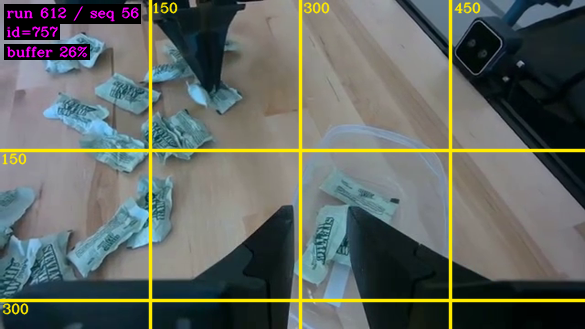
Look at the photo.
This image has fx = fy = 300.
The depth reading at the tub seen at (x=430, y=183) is 25.3 cm.
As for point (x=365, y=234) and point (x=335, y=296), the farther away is point (x=335, y=296).
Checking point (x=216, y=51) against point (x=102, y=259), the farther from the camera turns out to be point (x=216, y=51).
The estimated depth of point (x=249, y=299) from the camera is 4.4 cm.
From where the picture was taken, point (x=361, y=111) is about 29.2 cm away.
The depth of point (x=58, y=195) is 22.6 cm.
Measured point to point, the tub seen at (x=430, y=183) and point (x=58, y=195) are 29.9 cm apart.
